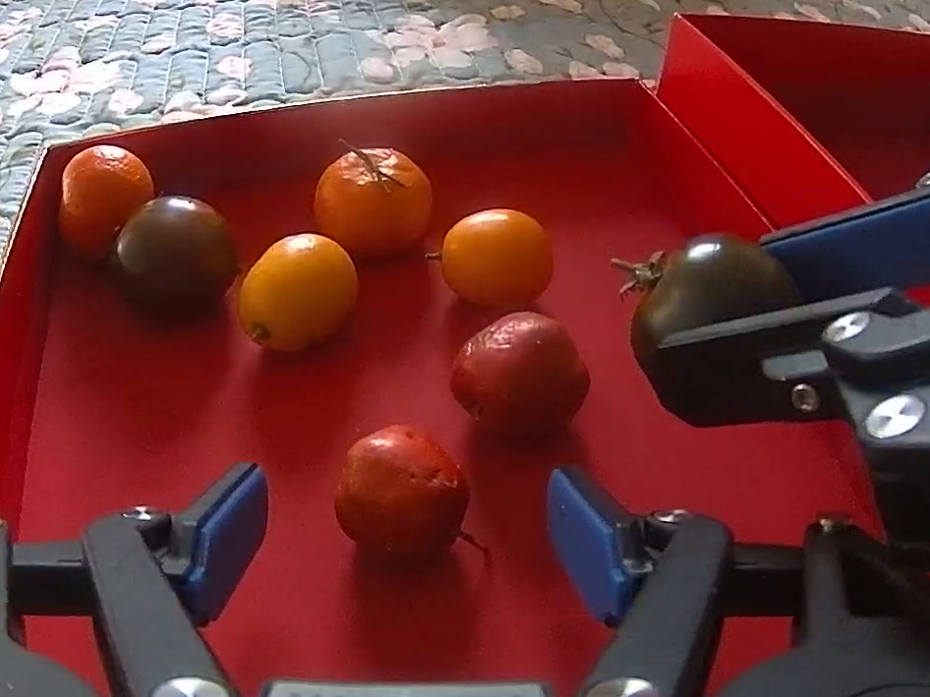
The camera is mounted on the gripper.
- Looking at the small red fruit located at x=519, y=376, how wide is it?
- roughly 0.033 metres
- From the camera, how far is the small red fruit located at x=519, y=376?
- roughly 0.183 metres
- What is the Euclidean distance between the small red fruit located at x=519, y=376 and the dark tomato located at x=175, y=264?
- roughly 0.108 metres
